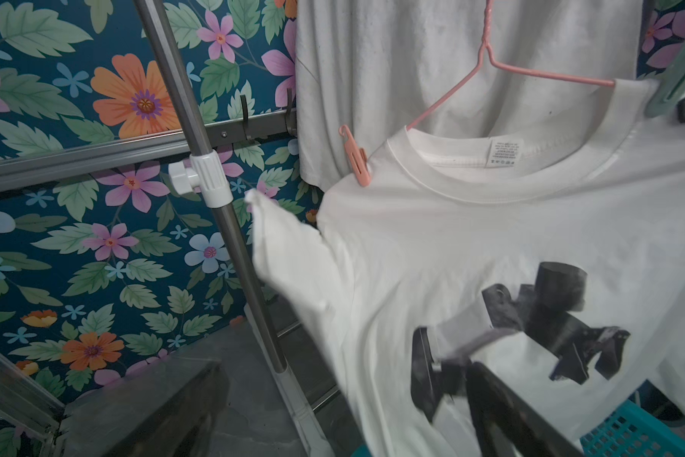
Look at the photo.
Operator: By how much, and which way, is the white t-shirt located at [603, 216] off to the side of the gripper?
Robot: 23.6 centimeters right
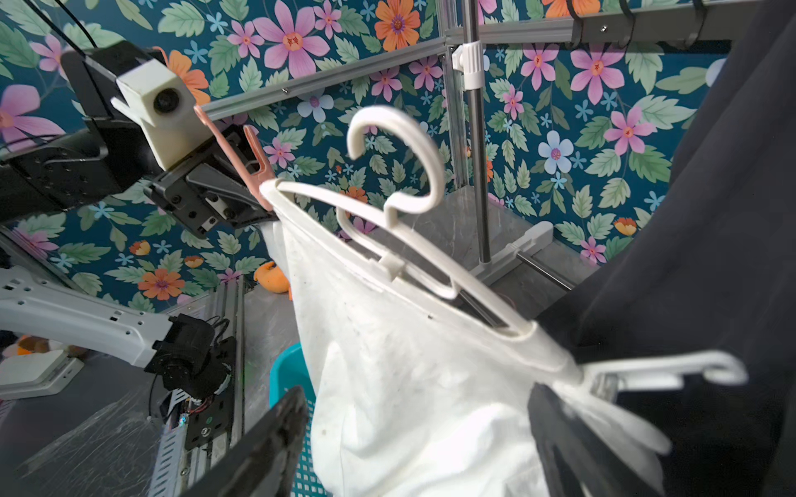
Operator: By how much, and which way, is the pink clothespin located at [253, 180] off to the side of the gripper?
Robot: 12.5 centimeters left
